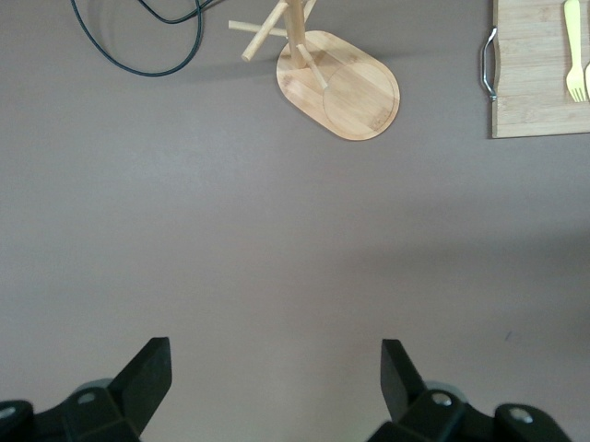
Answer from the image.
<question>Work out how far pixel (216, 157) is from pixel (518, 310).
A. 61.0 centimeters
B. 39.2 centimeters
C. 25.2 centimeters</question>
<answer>A</answer>
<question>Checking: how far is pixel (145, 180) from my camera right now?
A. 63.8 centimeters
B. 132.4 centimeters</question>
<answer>A</answer>
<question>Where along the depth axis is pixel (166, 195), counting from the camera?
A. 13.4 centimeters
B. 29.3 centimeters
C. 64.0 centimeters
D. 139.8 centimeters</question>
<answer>C</answer>
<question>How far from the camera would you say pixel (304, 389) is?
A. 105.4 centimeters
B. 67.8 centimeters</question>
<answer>B</answer>
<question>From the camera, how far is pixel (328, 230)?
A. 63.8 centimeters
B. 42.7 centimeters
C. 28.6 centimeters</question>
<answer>A</answer>
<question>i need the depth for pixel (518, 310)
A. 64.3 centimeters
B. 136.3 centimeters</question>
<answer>A</answer>
